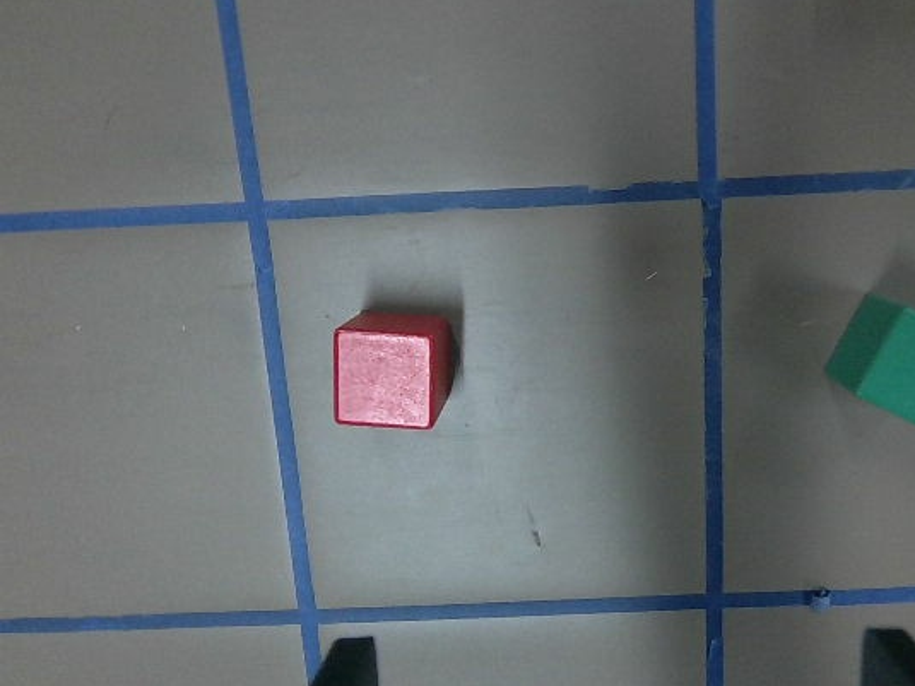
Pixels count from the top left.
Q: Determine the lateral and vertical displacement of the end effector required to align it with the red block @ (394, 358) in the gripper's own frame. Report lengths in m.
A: 0.091 m left and 0.035 m up
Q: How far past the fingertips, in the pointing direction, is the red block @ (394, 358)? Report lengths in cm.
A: 22.8 cm
